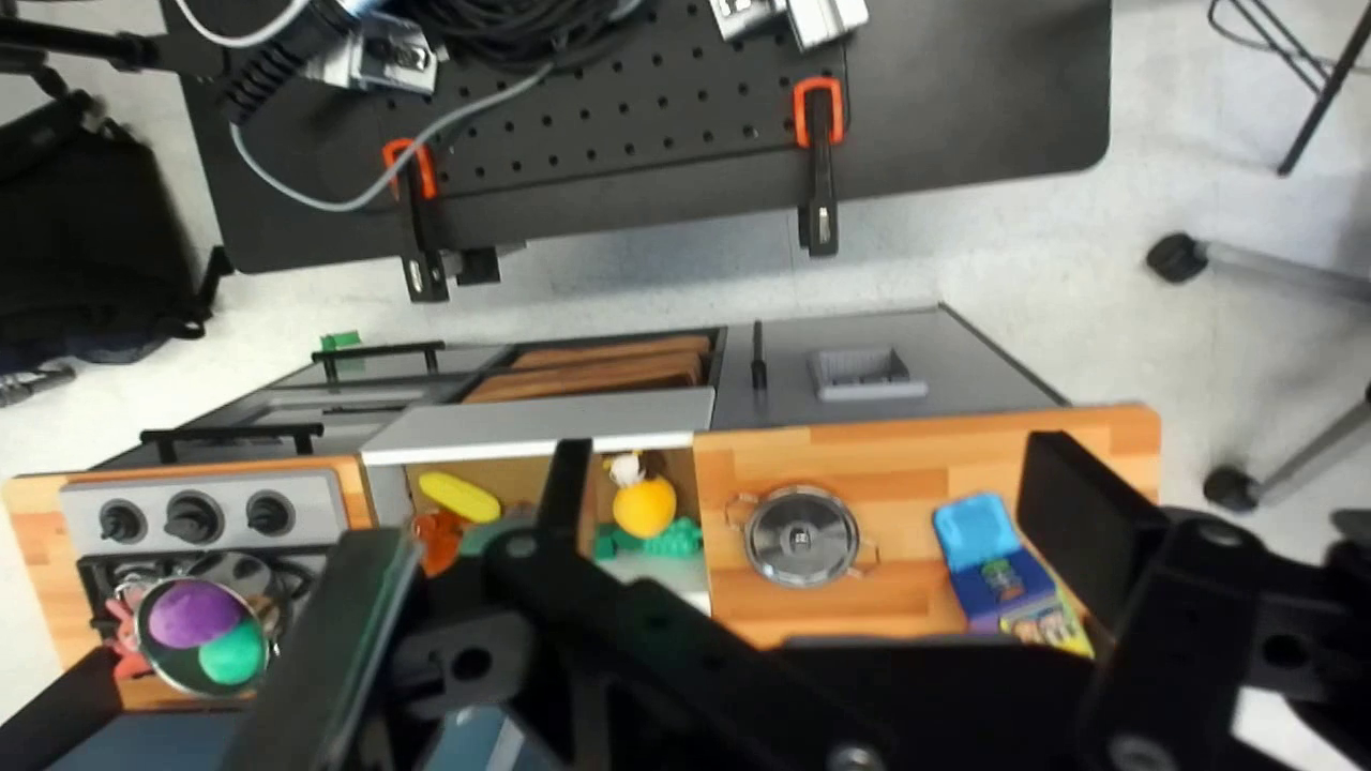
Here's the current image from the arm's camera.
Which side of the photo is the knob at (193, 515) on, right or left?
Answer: left
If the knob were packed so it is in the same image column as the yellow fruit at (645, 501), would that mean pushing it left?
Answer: no
